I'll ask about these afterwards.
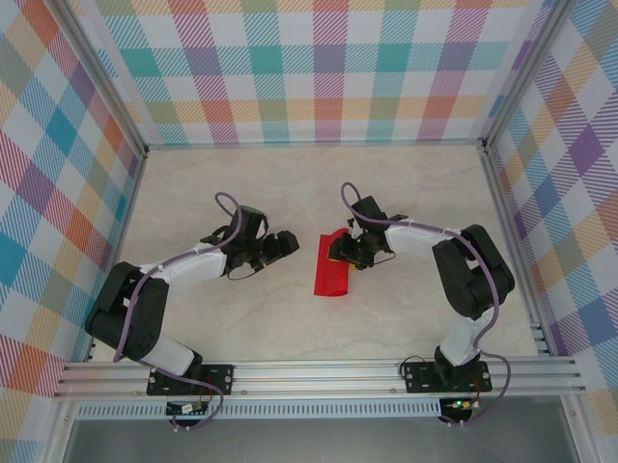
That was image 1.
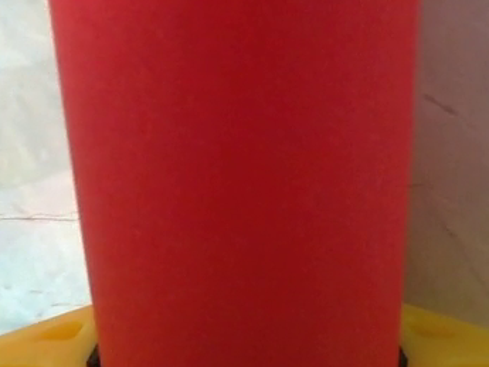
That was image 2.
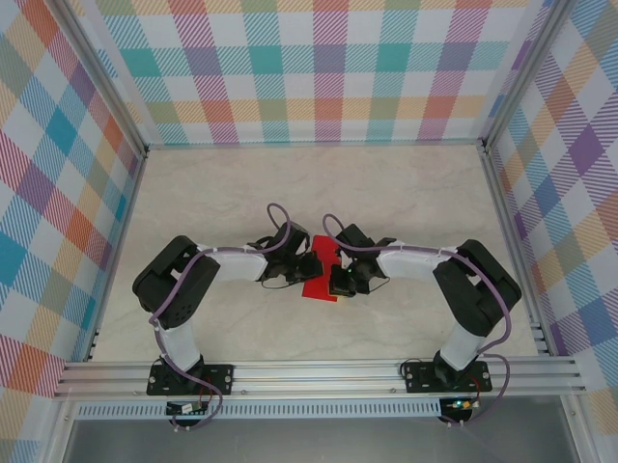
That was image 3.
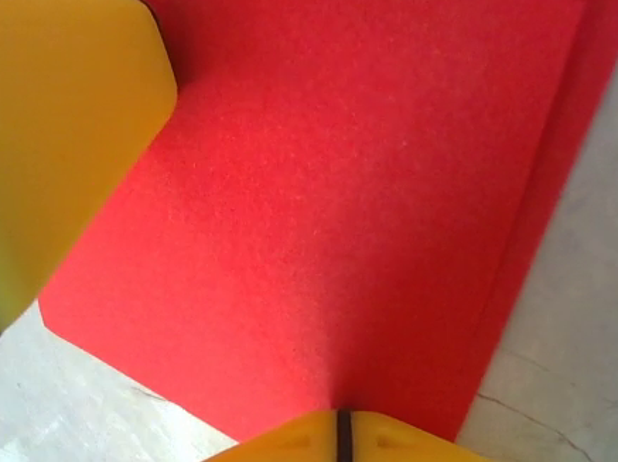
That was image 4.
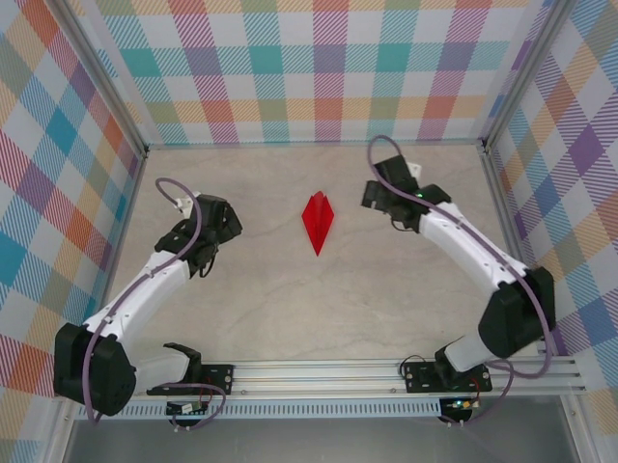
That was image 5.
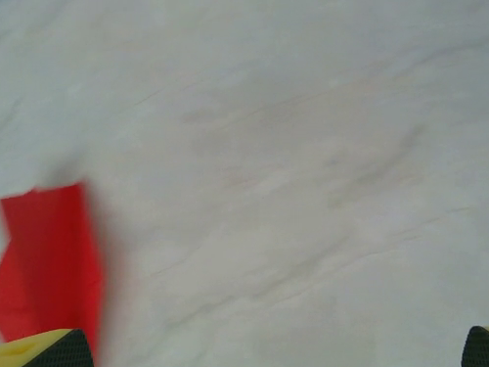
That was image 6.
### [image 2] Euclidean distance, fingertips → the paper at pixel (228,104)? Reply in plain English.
Distance from the claw tips to the paper at pixel (228,104) is estimated at 2.2 inches.

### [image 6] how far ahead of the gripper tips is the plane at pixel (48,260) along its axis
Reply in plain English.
The along-axis distance from the fingertips to the plane at pixel (48,260) works out to 6.4 inches.

